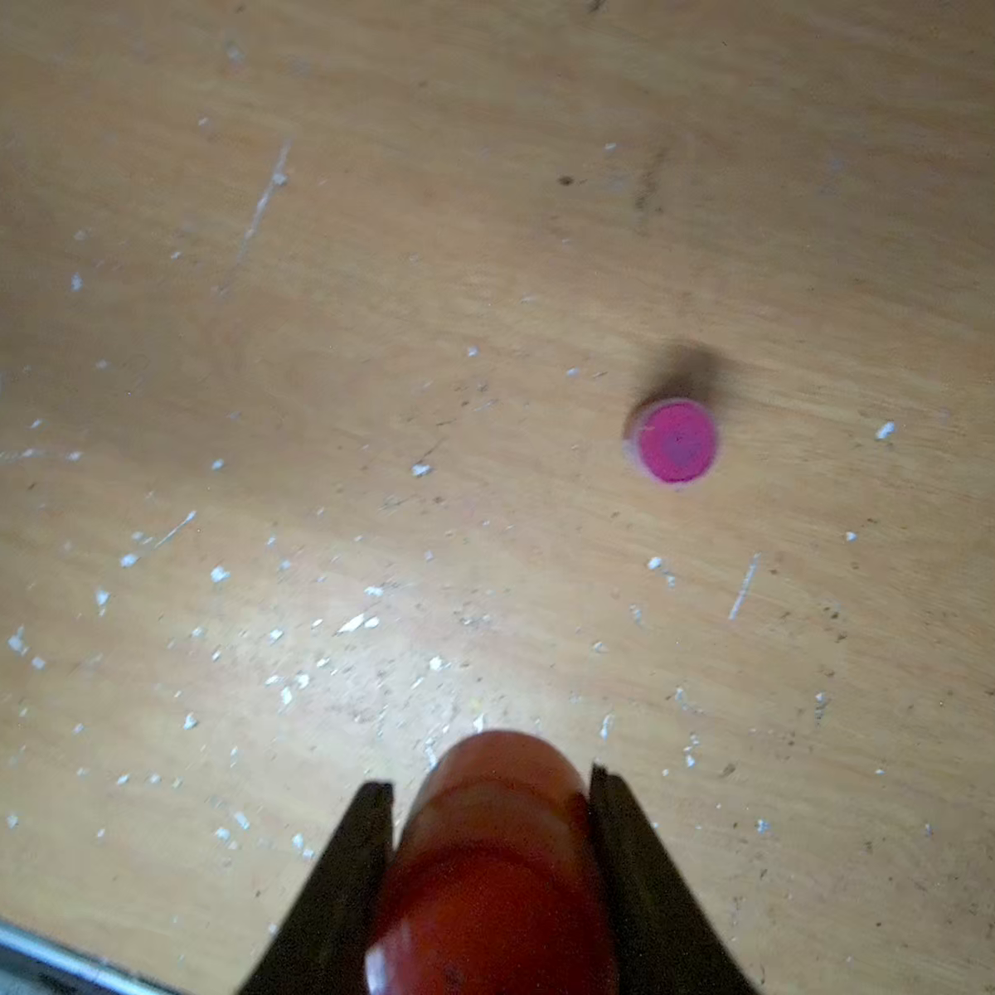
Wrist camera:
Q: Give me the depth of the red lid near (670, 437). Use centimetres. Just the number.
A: 21.7
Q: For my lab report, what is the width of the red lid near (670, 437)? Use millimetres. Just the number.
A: 32
